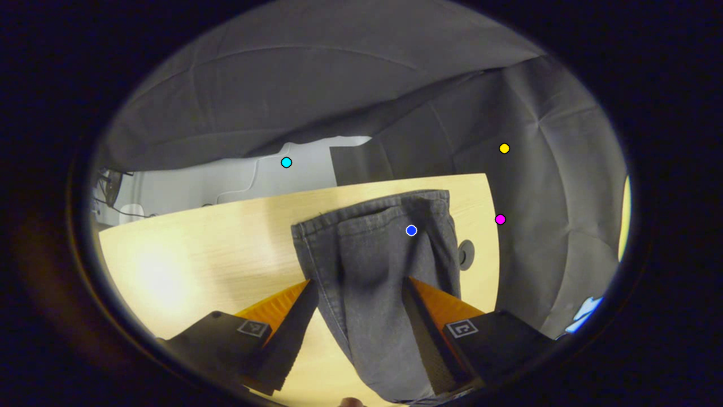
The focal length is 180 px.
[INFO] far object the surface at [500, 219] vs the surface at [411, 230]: The surface at [500, 219].
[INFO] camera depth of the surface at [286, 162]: 103.9 cm.
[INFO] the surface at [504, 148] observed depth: 45.6 cm.
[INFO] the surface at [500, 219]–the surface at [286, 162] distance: 115.9 cm.
